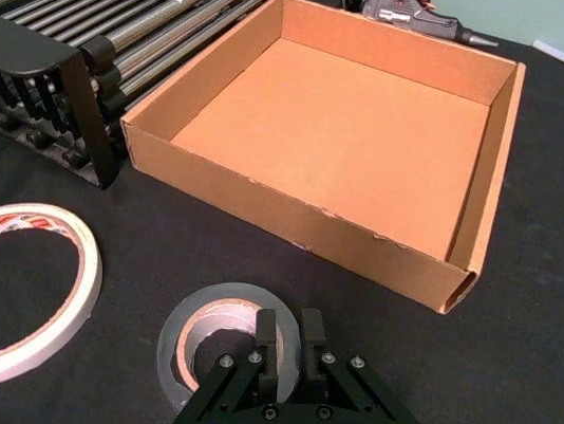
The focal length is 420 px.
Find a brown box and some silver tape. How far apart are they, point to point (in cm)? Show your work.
Brown box: pixel (483, 187), depth: about 23.1 cm
Silver tape: pixel (222, 327), depth: about 19.3 cm
Gap across the image: about 15.5 cm
Depth gap = 23.1 - 19.3 = 3.8 cm
Total distance = sqrt(gap across the image^2 + depth gap^2) = sqrt(15.5^2 + 3.8^2) = 16.0 cm
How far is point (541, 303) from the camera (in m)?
0.216
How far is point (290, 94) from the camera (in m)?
0.321
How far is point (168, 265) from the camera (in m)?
0.220
